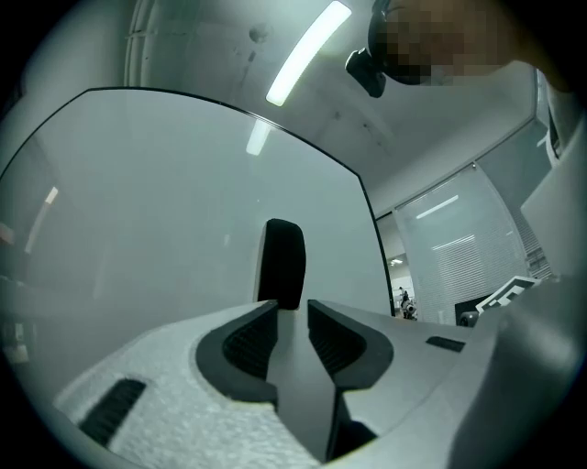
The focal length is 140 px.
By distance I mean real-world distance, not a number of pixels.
(1) I'm wondering how far pixel (404, 262) is from pixel (375, 114).
Solution: Around 82.7 inches.
(2) Please tell me the depth of pixel (317, 194) as seen from the camera.
Solution: Around 11.7 inches.
(3) How far does the camera sit from pixel (404, 262)?
Solution: Around 58.3 inches.
(4) Find the depth of pixel (414, 279).
Solution: Around 47.5 inches.
